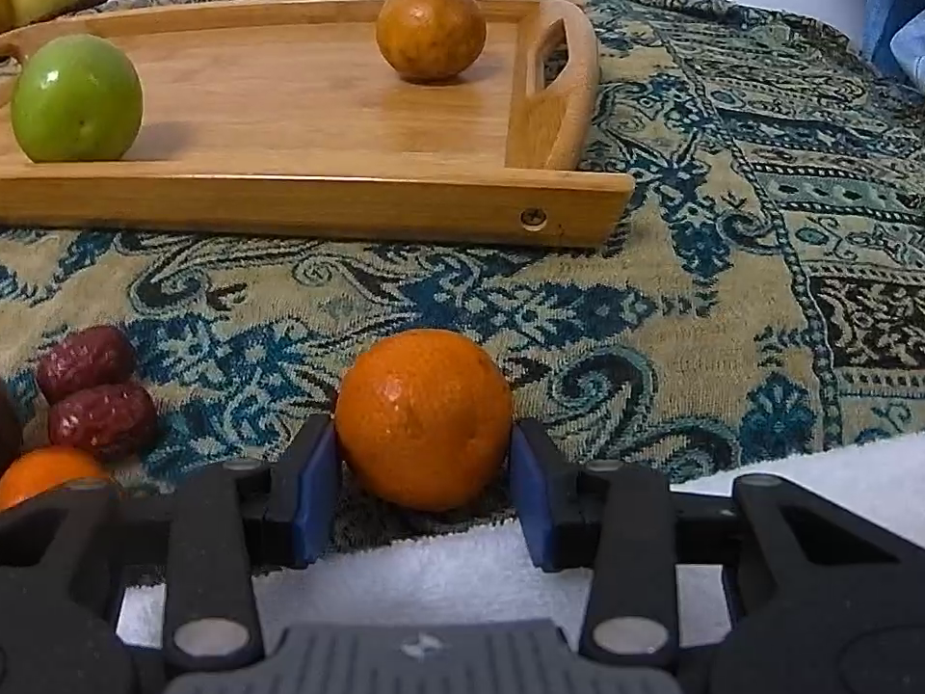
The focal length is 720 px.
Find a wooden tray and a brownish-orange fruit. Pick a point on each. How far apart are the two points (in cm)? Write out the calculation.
Wooden tray: pixel (279, 123), depth ≈ 31.6 cm
Brownish-orange fruit: pixel (430, 32), depth ≈ 33.0 cm
Offset across the image ≈ 8.2 cm
Depth offset = 33.0 - 31.6 = 1.4 cm
Total distance = √(offset across the image² + depth offset²) = √(8.2² + 1.4²) = 8.3 cm
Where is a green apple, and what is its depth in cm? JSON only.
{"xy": [76, 106], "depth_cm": 25.3}
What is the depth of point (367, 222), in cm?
24.3
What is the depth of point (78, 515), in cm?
7.7
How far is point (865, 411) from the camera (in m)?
0.177
